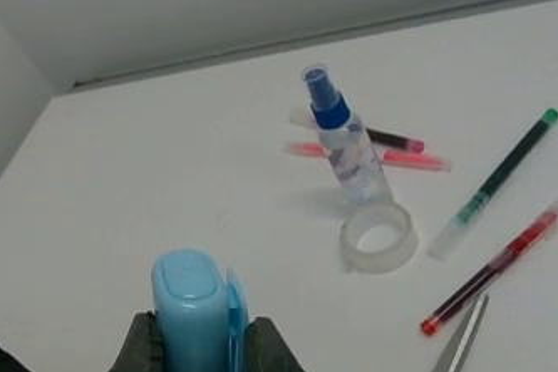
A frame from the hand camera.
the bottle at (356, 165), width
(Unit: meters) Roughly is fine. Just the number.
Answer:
0.03
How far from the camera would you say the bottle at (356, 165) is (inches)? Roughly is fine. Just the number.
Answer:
18
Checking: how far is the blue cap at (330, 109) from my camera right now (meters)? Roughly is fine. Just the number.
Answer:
0.42
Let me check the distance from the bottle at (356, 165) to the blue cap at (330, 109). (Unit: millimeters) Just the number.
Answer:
47
